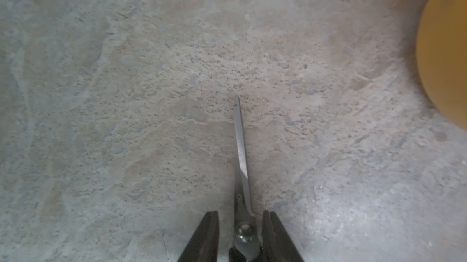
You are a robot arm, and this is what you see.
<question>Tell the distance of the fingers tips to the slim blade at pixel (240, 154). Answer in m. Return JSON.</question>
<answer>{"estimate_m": 0.027}</answer>
